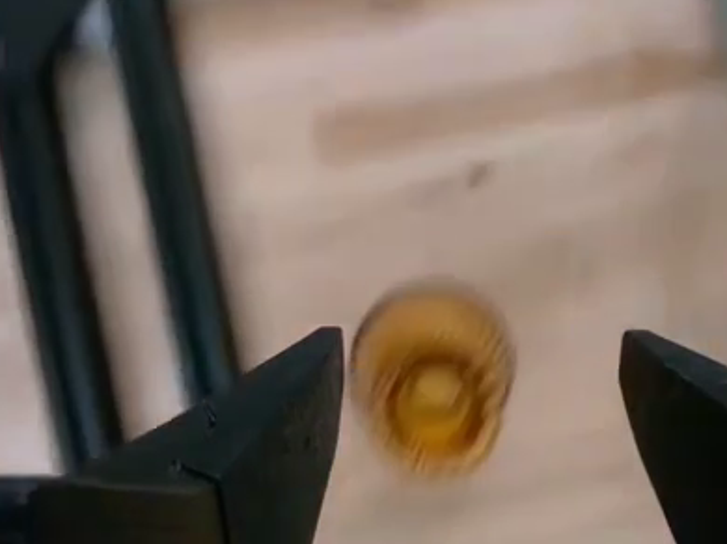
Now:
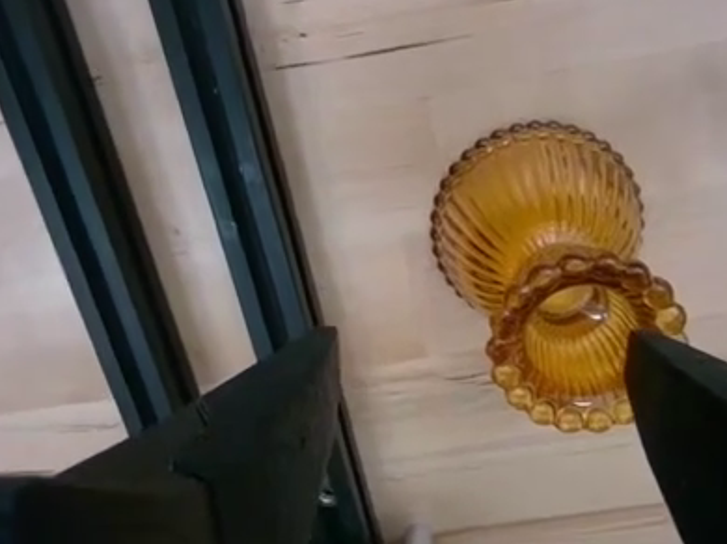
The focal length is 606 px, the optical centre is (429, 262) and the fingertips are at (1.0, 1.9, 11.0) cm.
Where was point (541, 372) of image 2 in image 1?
[422, 441]
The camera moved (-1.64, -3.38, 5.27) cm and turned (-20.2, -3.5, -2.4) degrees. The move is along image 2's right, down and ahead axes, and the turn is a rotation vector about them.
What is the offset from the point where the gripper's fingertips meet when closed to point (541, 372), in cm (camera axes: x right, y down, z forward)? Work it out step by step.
Match in image 1: (422, 441)
Lens distortion: small
Without the rotation = (422, 441) rotated by (20.2, 3.5, 2.4) degrees = (456, 223)
Disparity in y = 223 - 372 = -149 px
Pixels from centre = 223 - 262 = -39 px
Depth = (focal length * move down - pixels from centre * move ahead) / disparity = (606 * (-3.38) - (-39) * 5.27) / (-149) = (-2048.28 - (-205.53)) / (-149) = -1842.75 / (-149) = 12.4 cm
Right of the camera = (x - centre x) * depth / focal length = (541 - 429) * 12.4 / 606 = 2.3 cm
Down from the camera = (y - centre y) * depth / focal length = (372 - 262) * 12.4 / 606 = 2.3 cm
Offset = (right, down, depth) - fingertips = (2.3, 2.3, 12.4) - (1.0, 1.9, 11.0) = (1.3, 0.4, 1.4) cm
Between the fingers? maybe
